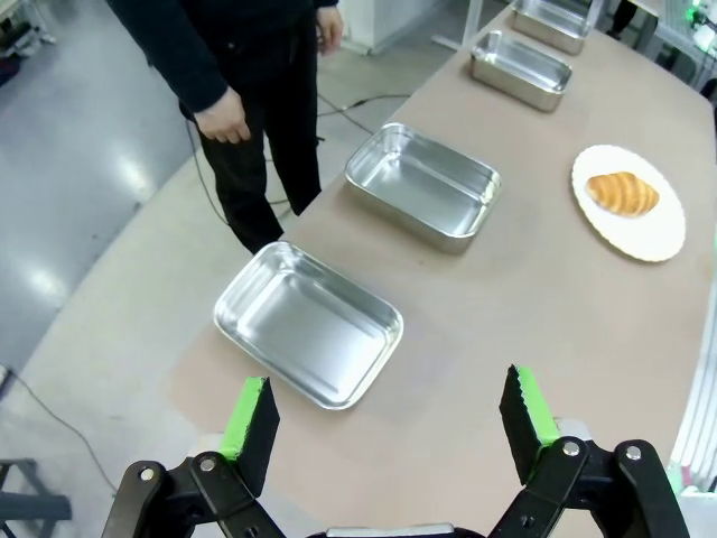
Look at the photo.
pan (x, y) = (308,325)
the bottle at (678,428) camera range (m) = Bottle not visible.
